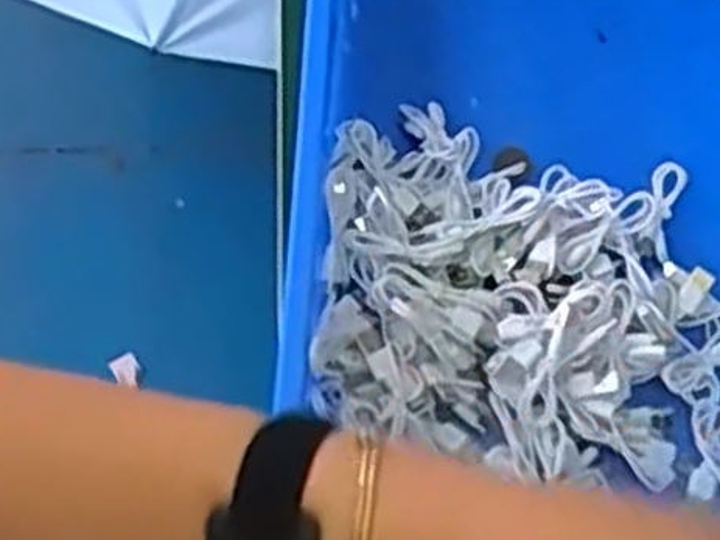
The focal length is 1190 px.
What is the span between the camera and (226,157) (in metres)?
1.526

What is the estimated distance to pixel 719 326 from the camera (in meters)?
0.661

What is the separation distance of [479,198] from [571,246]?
0.199ft

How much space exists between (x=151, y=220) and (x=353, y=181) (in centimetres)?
100.4

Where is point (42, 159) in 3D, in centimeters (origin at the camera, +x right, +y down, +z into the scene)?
(-44.1, -15.4, 165.4)

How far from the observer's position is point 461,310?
2.097 feet

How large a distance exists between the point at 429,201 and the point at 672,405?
17.4 cm

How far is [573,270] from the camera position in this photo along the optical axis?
660mm

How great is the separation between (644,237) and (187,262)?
1.039 metres

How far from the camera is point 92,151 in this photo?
1613 millimetres

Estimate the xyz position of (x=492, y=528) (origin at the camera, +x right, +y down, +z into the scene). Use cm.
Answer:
(3.7, 7.2, 33.6)

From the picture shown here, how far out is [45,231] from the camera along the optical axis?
171.0cm

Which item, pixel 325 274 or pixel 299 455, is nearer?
pixel 299 455

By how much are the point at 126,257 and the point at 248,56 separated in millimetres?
789

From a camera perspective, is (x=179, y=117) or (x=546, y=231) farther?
(x=179, y=117)

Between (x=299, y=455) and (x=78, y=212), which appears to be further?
(x=78, y=212)

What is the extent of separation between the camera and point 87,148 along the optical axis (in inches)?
63.52

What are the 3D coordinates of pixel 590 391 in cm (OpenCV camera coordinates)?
(12.1, 6.3, 62.8)

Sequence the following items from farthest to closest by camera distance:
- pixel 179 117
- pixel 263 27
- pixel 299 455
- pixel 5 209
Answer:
pixel 5 209, pixel 179 117, pixel 263 27, pixel 299 455

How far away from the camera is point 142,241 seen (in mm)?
1657

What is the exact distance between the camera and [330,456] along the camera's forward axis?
0.363 metres

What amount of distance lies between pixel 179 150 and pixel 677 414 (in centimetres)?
102.4

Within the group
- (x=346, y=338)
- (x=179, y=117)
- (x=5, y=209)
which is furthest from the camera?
(x=5, y=209)
